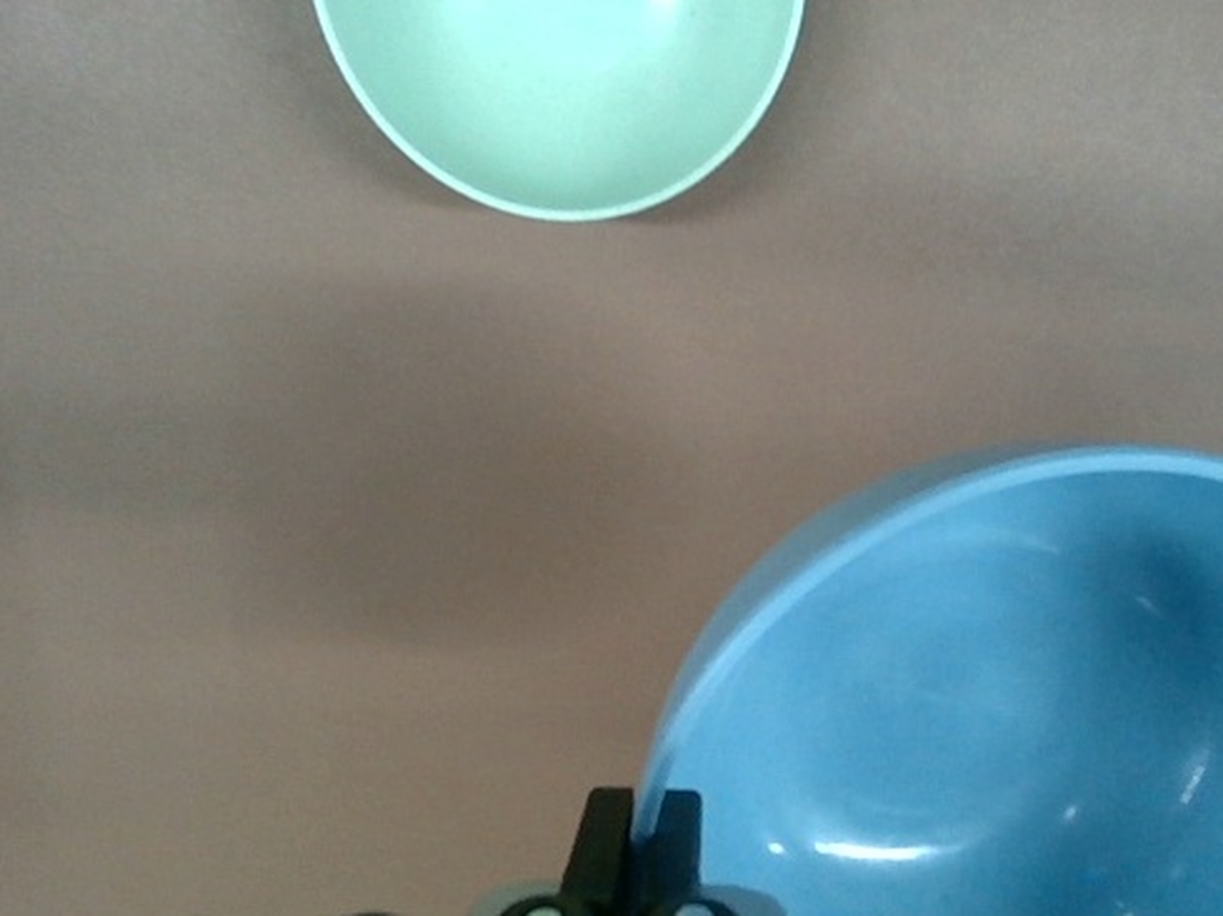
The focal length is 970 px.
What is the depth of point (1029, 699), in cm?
19.7
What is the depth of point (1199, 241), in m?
0.370
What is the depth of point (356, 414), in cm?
35.7
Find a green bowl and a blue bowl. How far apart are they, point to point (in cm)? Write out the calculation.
Green bowl: at (571, 58), depth ~ 31.1 cm
Blue bowl: at (1086, 717), depth ~ 19.7 cm
Offset across the image ~ 22.4 cm
Depth offset = 31.1 - 19.7 = 11.4 cm
Distance = sqrt(offset across the image**2 + depth offset**2) = sqrt(22.4**2 + 11.4**2) = 25.1 cm
